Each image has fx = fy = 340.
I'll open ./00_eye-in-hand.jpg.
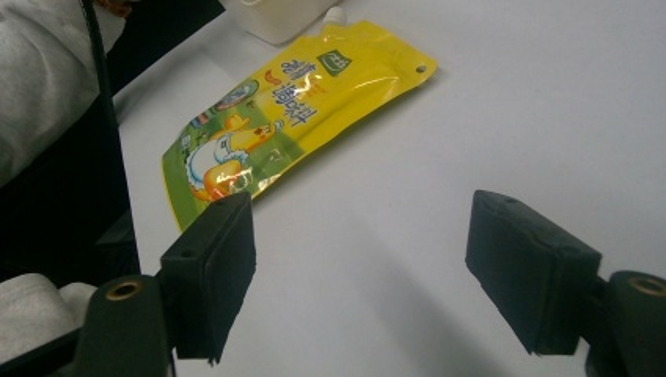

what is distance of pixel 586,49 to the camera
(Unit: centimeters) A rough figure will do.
19
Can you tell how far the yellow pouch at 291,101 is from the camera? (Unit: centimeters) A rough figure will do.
25
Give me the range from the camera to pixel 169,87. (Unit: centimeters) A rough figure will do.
42
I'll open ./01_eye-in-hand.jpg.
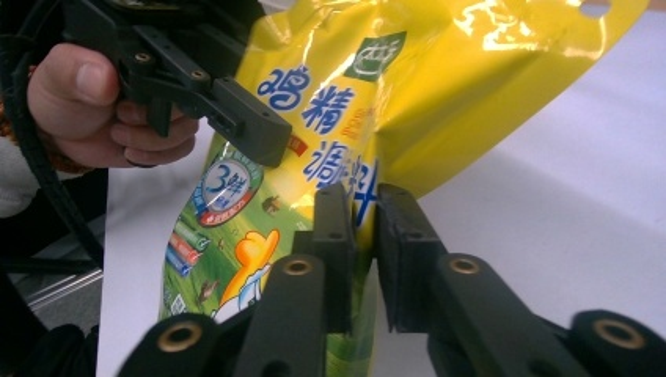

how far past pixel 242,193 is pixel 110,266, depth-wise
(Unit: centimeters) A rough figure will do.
6
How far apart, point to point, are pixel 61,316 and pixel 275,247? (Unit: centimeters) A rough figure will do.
139
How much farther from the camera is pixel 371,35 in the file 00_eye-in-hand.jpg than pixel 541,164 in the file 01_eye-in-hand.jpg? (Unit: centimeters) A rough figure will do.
6
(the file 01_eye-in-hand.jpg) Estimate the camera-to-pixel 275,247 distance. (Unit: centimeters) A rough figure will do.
13
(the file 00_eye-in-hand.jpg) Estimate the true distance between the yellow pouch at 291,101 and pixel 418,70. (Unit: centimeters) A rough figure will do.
9
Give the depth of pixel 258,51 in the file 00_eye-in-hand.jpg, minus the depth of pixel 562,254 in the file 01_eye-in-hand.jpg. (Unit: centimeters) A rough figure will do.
21
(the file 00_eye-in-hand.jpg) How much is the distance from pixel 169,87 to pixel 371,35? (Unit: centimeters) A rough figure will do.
28
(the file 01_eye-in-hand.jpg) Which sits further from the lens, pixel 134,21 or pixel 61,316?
pixel 61,316
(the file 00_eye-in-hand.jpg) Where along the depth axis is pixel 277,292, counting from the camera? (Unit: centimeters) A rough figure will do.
18
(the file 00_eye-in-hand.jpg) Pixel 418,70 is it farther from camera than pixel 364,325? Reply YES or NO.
YES
